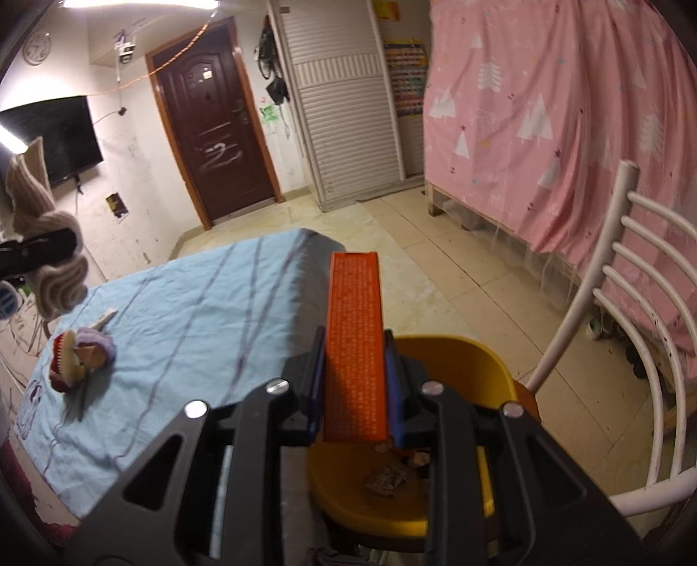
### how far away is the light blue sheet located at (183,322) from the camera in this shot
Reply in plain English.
Estimated at 0.232 metres.

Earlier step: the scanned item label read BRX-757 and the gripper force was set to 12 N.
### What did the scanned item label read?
The scanned item label read BRX-757.

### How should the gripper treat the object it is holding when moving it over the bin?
Keep a steady, gentle grip

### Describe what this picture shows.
A gripper holds an orange-red rectangular object near a yellow bin, beside a table with a light blue cover, in a room with a brown door, a pink curtain and a white metal chair.

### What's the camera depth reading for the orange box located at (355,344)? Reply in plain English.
Around 0.101 metres.

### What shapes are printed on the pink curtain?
White trees and triangles

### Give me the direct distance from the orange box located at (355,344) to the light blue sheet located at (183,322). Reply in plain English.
About 0.219 metres, straight-line.

